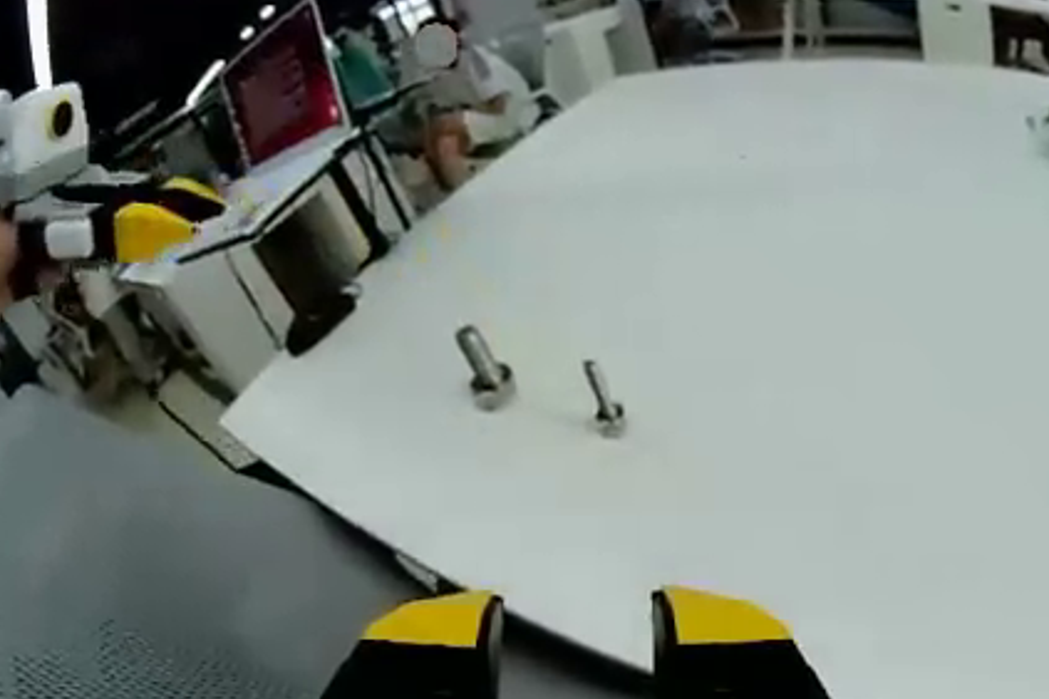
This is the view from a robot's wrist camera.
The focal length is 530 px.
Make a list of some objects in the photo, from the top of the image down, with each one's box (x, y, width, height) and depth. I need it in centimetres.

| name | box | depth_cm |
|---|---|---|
| metal bolt | [456, 325, 57, 86] | 41.9 |
| metal bolt | [583, 359, 42, 80] | 35.6 |

